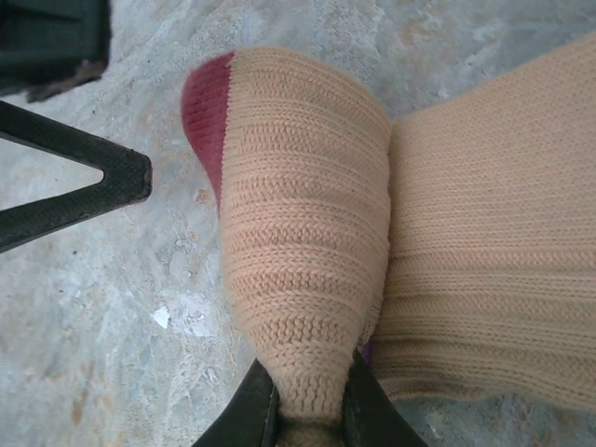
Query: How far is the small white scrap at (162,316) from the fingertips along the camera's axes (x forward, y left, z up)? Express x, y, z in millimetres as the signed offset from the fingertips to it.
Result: (64, 63, -6)
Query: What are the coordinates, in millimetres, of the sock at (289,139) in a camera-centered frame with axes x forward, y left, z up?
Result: (80, 3, 19)
